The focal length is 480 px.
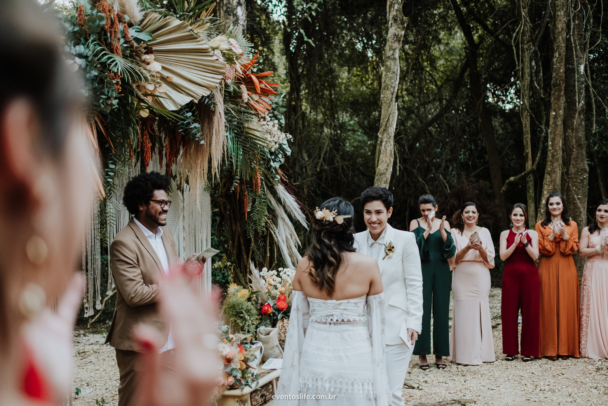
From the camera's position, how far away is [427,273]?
582cm

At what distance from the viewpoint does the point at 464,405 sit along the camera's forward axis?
4527 mm

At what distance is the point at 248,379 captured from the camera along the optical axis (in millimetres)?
3291

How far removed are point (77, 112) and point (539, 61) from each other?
9.77 m

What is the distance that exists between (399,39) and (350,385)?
353cm

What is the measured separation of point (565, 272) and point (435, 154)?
495 centimetres

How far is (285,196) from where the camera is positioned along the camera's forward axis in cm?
470

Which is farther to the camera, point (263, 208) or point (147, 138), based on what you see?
point (263, 208)

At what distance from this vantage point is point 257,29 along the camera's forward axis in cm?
879

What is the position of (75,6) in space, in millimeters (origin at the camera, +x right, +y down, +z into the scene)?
(-1424, -1220, 2971)

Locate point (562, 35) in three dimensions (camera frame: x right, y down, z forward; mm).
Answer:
(3684, -2386, 6793)

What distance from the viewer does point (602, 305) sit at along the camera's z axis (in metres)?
6.00

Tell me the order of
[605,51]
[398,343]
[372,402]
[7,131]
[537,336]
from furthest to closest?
[605,51] > [537,336] > [398,343] > [372,402] > [7,131]

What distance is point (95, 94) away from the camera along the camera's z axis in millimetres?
2852

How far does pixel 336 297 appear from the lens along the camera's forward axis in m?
2.92

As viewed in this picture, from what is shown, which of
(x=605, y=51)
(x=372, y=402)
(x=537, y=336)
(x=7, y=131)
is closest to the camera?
(x=7, y=131)

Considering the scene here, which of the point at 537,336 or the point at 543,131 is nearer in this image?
the point at 537,336

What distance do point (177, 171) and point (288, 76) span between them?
5.83 meters

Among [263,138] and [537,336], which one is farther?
[537,336]

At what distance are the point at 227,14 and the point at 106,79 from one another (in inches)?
98.6

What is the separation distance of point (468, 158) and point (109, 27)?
9.50 meters

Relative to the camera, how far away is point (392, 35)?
4.91m

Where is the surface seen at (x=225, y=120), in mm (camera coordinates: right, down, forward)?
(-674, -706, 4082)
